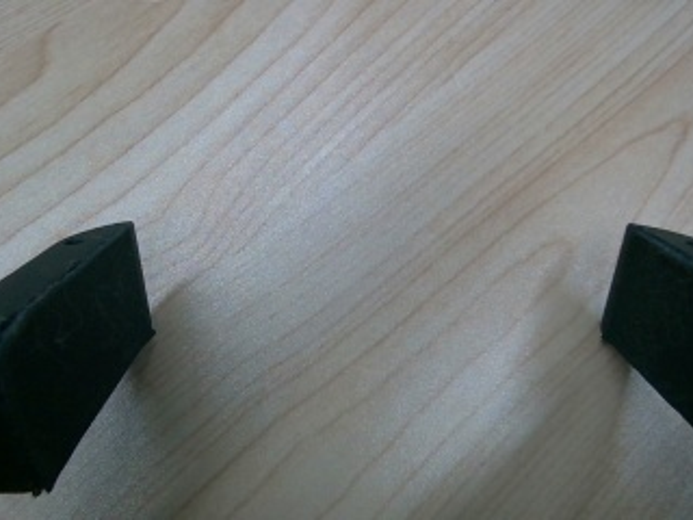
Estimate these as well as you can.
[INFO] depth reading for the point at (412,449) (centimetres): 8.7
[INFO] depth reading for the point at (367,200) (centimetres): 10.6
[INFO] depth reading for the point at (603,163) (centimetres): 11.0
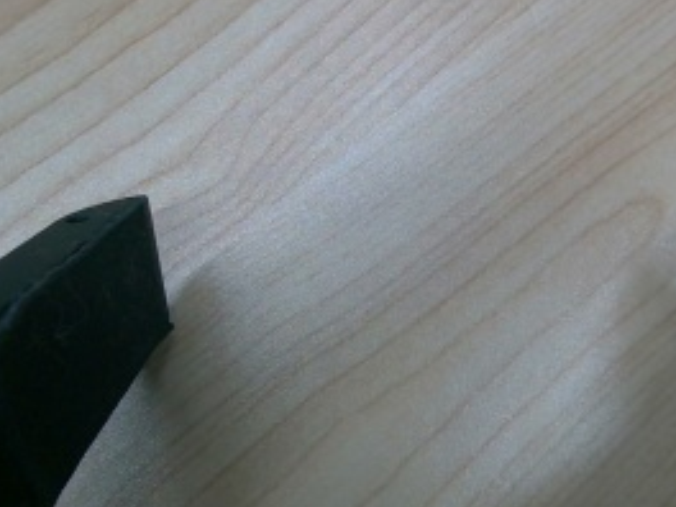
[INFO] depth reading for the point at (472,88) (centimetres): 11.0
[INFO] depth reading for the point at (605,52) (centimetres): 11.1
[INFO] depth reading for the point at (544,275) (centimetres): 9.5
